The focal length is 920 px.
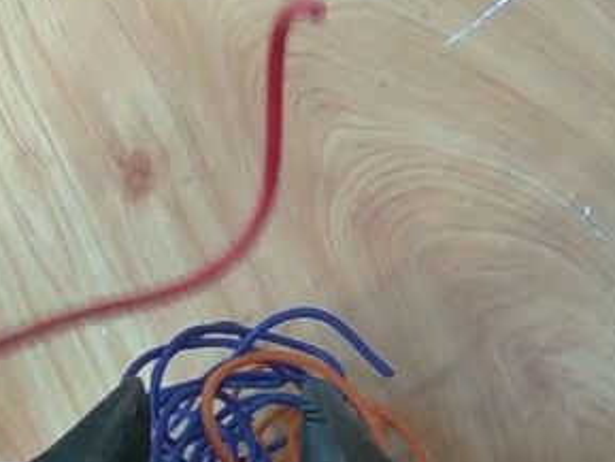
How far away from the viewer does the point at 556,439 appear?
179 mm

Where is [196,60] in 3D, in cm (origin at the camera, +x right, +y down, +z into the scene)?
(-3.1, -4.7, 25.7)

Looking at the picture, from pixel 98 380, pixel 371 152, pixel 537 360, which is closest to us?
pixel 537 360

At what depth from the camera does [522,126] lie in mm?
201

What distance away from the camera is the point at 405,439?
194 millimetres

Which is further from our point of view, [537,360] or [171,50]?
[171,50]

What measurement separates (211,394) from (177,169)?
0.253 ft

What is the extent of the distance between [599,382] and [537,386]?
12 mm

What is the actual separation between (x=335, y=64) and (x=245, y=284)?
0.059 meters

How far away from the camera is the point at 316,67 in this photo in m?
0.234

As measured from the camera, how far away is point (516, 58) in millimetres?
206

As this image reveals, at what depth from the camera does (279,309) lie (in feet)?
0.726

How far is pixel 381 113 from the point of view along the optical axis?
0.724ft

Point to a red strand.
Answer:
[273,143]

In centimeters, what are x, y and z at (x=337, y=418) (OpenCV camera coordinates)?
(0.4, 2.5, 12.3)

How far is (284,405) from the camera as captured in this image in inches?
8.01

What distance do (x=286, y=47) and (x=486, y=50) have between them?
56 mm

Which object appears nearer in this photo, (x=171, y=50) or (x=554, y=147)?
(x=554, y=147)
